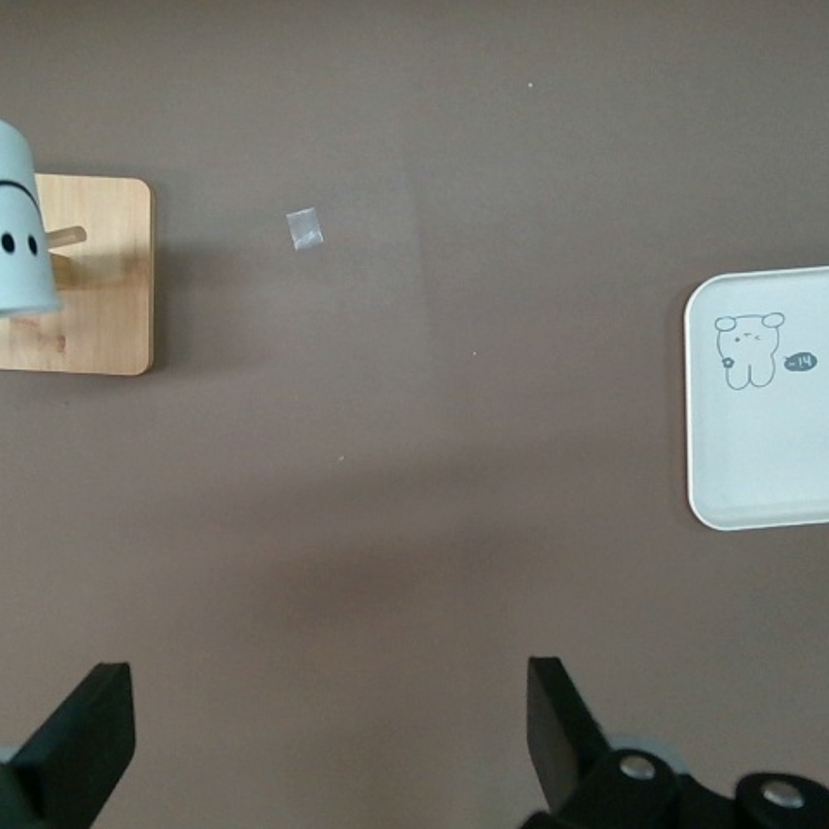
<question>How much space is there between your fingertips and the small pale scrap in m? Return JSON.</question>
<answer>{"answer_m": 0.448}</answer>
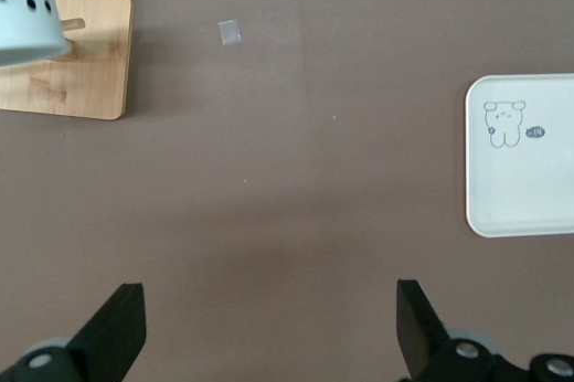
<question>How much space is there between your fingertips and the small pale scrap in m? Return JSON.</question>
<answer>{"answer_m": 0.443}</answer>
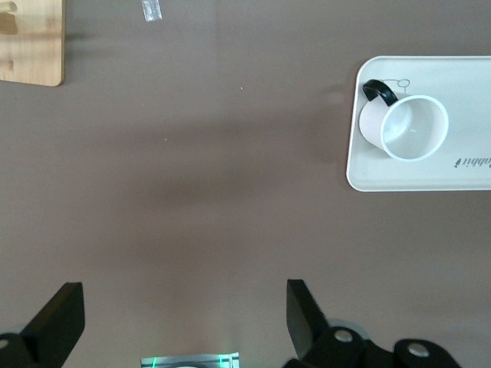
<question>How much space is there between your fingertips and the black loop handle in m? Return JSON.</question>
<answer>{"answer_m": 0.426}</answer>
